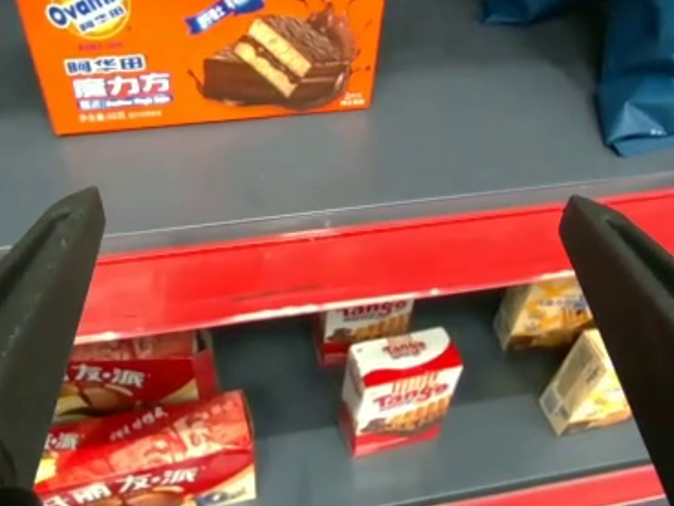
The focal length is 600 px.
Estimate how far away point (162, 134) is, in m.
0.33
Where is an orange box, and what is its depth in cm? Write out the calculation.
Pixel: (200, 10)
Edge pixels: (23, 23), (384, 8)
Apparent size = sqrt((384 - 23)^2 + (23 - 8)^2) = 361 px
Actual size ≈ 18.0 cm
Distance = focal length * actual size / apparent size = 600 * 18.0 / 361 = 29.9 cm
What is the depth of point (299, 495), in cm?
60.7
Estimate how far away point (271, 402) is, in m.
0.67
